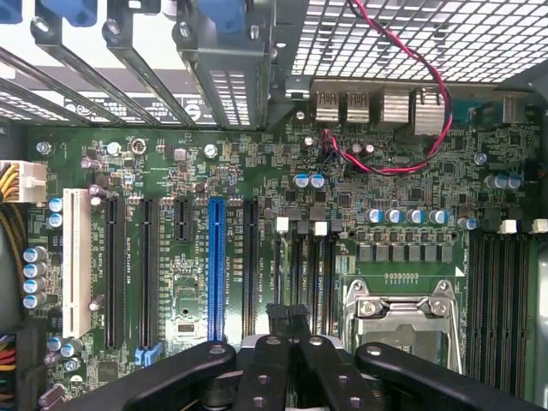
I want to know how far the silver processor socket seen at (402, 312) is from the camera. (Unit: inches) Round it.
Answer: 8 in.
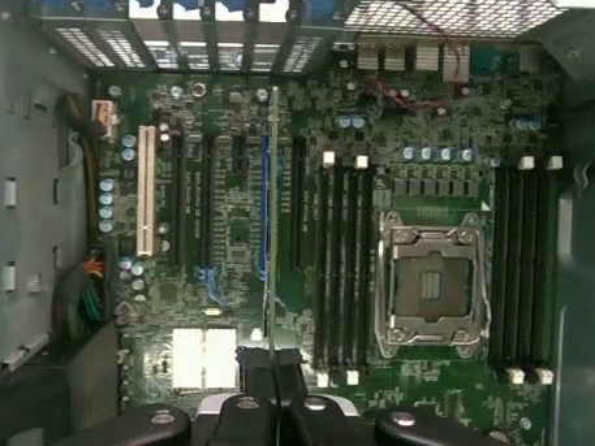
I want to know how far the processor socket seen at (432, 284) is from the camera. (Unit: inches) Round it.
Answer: 15 in.
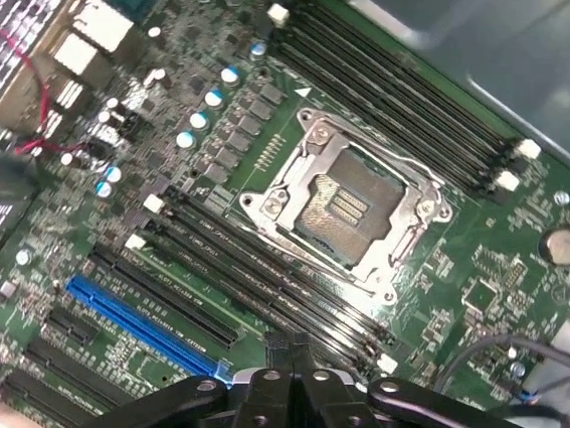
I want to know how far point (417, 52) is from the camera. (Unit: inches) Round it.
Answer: 9 in.
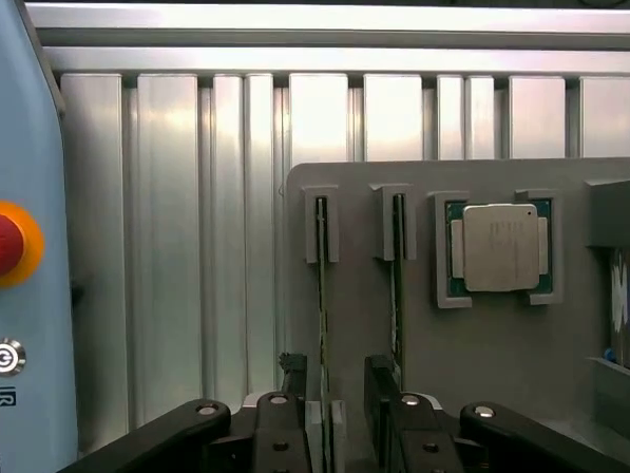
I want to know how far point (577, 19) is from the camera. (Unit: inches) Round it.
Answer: 9 in.
